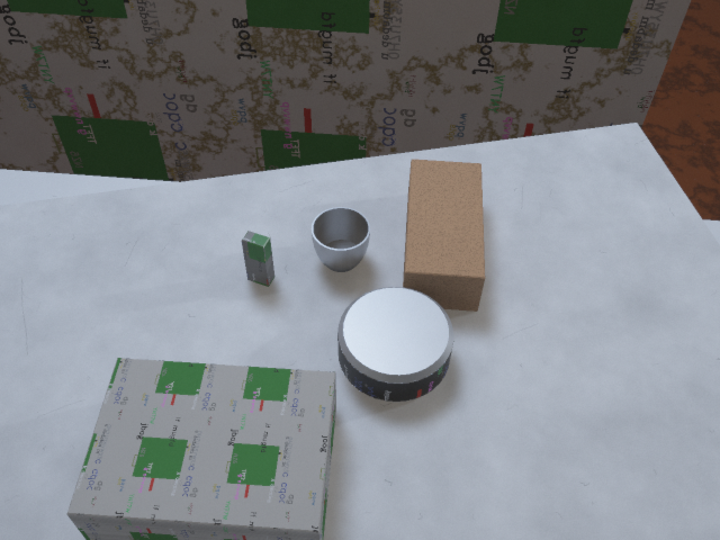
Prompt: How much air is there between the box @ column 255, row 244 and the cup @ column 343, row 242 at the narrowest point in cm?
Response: Approximately 3.4 centimetres

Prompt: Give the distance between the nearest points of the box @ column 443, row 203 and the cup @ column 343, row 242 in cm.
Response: Approximately 3.0 centimetres

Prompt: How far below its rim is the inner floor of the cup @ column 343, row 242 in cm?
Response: Approximately 3.3 centimetres

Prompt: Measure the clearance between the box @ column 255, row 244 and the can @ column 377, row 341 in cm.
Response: Approximately 7.7 centimetres

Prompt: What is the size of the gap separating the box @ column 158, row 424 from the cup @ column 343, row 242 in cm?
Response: Approximately 11.8 centimetres

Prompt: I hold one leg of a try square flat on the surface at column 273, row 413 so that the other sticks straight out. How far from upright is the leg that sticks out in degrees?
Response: Approximately 0 deg

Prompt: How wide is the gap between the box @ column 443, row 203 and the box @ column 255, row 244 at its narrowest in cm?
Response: Approximately 10.6 centimetres

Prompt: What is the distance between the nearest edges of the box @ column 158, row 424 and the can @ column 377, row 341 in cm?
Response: Approximately 2.0 centimetres

